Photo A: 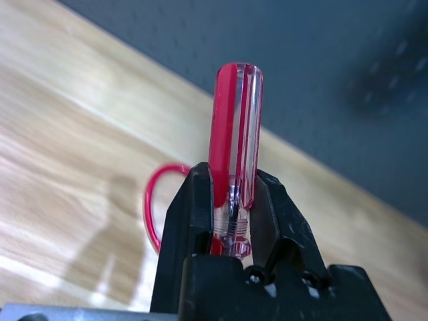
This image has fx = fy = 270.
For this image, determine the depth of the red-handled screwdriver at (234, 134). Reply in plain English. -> Close to 4.7 in.
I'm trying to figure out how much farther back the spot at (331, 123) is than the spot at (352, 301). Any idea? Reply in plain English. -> 9.6 in.
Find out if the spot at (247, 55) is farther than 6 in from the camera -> Yes
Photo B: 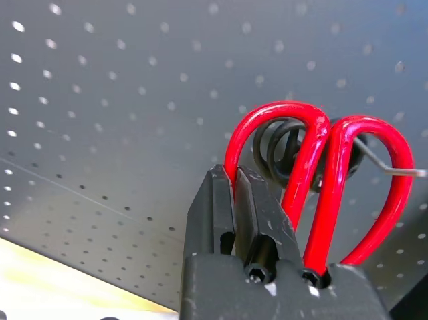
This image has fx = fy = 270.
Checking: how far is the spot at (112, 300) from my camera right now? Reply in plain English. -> Looks like 12.4 in.
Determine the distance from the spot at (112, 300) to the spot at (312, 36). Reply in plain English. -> I get 13.4 in.
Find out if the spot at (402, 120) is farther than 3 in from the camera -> Yes
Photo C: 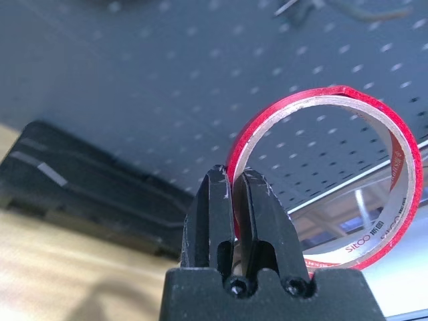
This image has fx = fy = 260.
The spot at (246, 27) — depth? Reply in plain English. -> Around 8.1 in.
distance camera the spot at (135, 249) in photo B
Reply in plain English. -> 11.2 in from the camera.
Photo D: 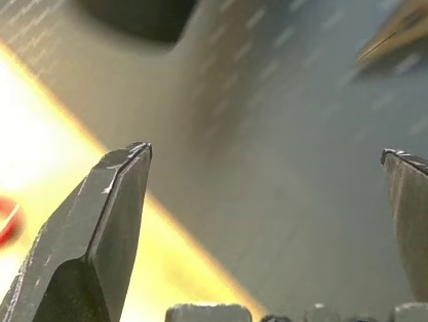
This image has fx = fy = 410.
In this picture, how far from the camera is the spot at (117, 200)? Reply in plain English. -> About 3.8 in from the camera.
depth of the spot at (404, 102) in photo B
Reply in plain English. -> Roughly 6.7 in.
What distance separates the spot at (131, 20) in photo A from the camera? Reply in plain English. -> I'd say 10.5 in.
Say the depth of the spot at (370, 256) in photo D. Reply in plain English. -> Somewhere near 10.2 in.
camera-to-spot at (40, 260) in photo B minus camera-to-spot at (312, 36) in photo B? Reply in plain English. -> About 6.5 in further away.
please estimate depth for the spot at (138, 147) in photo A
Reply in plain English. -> It's about 10.1 in away.
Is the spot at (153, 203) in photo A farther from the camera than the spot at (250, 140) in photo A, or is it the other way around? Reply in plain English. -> I think the spot at (153, 203) in photo A.
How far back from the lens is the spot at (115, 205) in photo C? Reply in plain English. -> 9.8 in or so.
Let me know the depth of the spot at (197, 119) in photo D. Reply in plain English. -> Estimated at 12.7 in.
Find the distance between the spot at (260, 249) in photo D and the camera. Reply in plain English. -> It's about 12.6 in away.
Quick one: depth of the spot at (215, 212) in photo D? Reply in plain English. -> Approximately 13.4 in.
